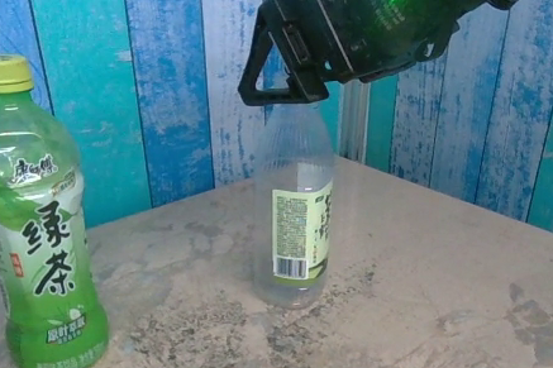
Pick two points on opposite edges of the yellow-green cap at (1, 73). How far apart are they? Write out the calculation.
Actual size ~ 2.2 cm
Edges: (1, 55), (1, 94)
Size in the image = 94 - 55 = 39 px
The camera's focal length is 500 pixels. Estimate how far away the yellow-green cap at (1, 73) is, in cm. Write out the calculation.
Distance = focal length * actual size / size in the image = 500 * 2.2 / 39 = 28.2 cm
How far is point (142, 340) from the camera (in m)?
0.40
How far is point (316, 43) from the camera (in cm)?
30.3
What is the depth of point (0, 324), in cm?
40.5
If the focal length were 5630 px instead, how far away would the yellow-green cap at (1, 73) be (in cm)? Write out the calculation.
Distance = focal length * actual size / size in the image = 5630 * 2.2 / 39 = 317.6 cm
